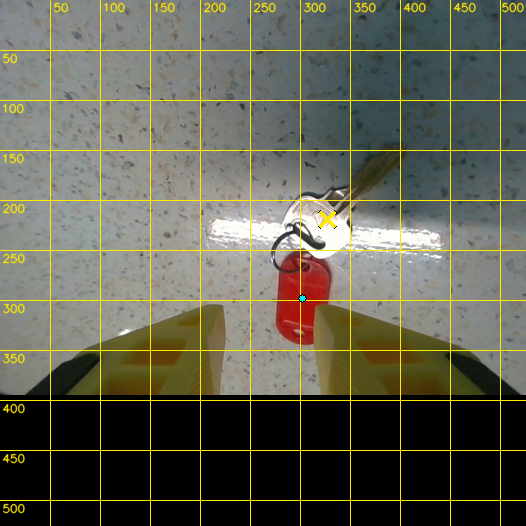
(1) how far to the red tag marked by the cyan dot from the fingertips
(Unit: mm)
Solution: about 47 mm
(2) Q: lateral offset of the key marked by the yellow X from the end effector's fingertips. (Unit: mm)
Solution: 22 mm to the right
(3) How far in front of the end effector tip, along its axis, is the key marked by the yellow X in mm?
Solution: about 37 mm
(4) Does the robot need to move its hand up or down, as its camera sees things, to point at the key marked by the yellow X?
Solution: up
